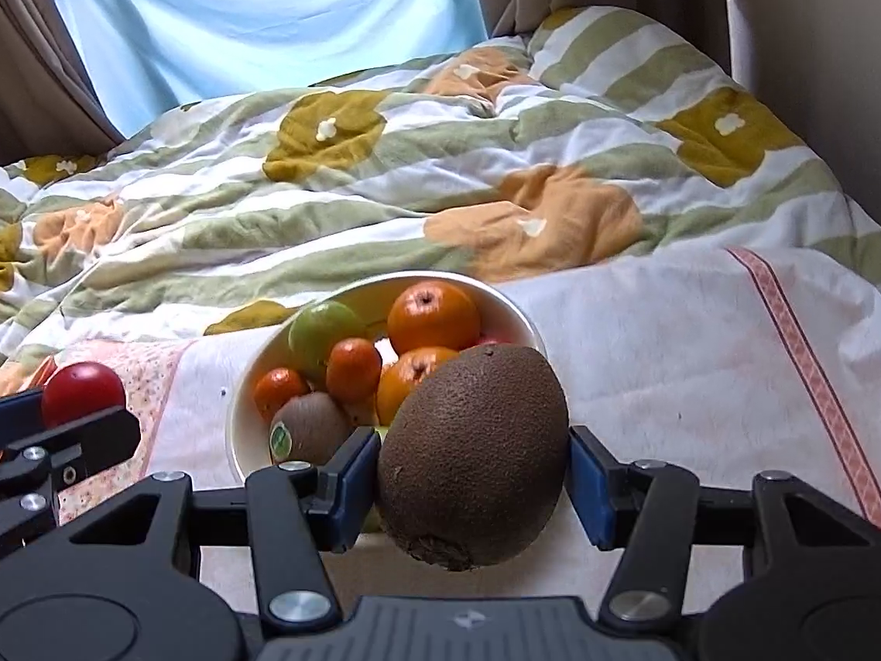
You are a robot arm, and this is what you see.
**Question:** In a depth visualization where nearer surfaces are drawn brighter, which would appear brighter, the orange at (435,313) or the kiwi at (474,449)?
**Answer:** the kiwi

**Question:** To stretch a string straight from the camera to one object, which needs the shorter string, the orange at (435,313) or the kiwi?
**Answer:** the kiwi

